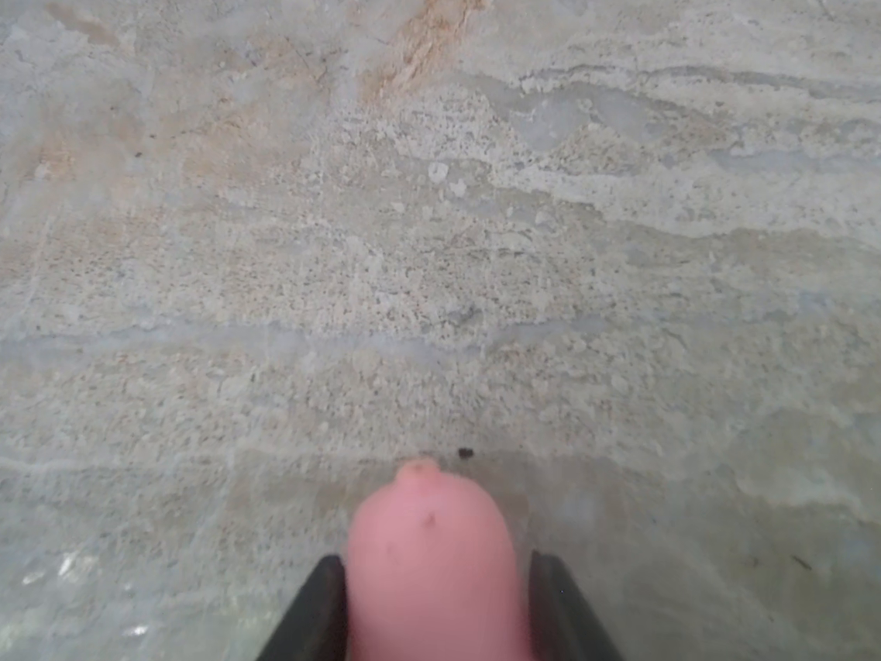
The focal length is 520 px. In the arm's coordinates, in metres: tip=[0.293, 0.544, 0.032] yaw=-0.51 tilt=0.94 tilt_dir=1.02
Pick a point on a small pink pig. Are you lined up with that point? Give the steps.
Small pink pig: pixel (430, 593)
Spot straight below the gripper: (448, 584)
Offset right in the image ≈ -0.004 m
Offset up in the image ≈ -0.001 m
Image right, in the arm's axes = (cos(yaw), sin(yaw)) = (cos(-0.51), sin(-0.51)) = (0.873, -0.488)
Image up, in the arm's axes = (-sin(yaw), cos(yaw)) = (0.488, 0.873)
Move = offset right × image right + offset up × image up = -0.004 × (0.873, -0.488) + (-0.001) × (0.488, 0.873) = (-0.004, 0.001) m
Goal = tip + move = (0.293, 0.544) + (-0.004, 0.001) = (0.289, 0.545) m
Length of the move = √((-0.004)² + 0.001²) = 0.004 m
Lined up (within 0.02 m)? 0.004 < 0.02, so yes
